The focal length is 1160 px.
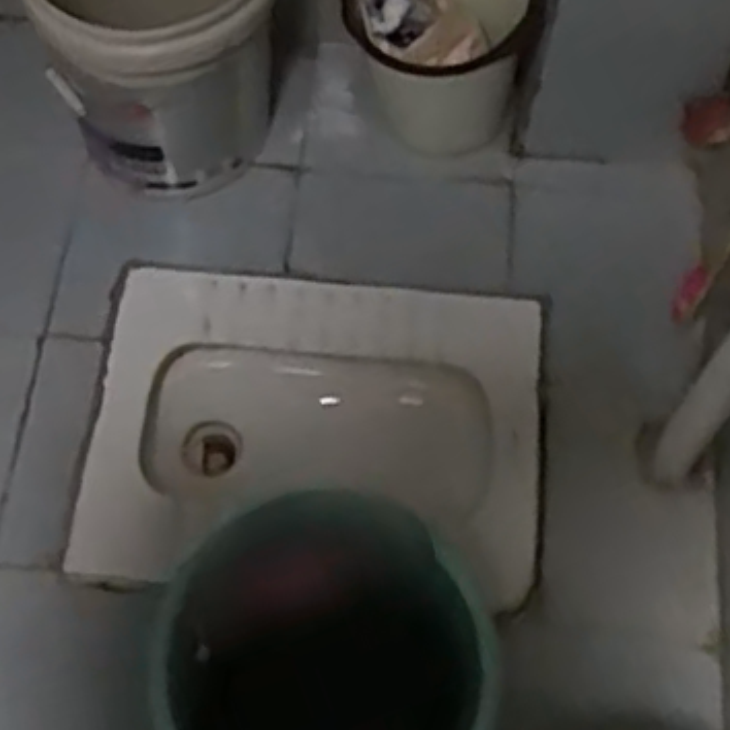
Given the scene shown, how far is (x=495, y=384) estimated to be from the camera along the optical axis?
1539 mm

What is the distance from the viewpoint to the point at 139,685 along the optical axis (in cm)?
131.0

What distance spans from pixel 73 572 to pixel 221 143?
58.2 centimetres

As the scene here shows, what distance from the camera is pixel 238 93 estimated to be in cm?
140.6

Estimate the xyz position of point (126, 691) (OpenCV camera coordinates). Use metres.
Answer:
(-0.266, 0.361, 1.308)

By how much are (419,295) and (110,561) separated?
20.99 inches

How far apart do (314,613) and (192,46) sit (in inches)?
25.60

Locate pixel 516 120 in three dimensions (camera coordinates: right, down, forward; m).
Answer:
(0.212, -0.345, 1.624)

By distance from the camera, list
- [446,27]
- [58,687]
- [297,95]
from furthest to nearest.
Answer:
1. [297,95]
2. [446,27]
3. [58,687]

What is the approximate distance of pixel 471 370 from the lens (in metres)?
1.545

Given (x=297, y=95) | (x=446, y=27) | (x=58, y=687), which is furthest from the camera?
(x=297, y=95)

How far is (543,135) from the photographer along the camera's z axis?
1639 millimetres

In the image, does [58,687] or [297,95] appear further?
[297,95]

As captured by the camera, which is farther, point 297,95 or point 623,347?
point 297,95

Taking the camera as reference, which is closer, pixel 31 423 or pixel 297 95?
pixel 31 423

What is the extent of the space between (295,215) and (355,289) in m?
0.131

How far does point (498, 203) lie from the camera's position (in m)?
1.672

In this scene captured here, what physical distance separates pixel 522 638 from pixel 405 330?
0.419 m

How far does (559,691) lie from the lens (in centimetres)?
138.1

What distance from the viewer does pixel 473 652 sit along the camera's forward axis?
107.9 cm

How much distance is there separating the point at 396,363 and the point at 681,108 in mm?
511

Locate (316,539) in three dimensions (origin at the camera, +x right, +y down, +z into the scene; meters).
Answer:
(-0.048, 0.168, 1.144)

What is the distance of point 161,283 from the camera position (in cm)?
157.1
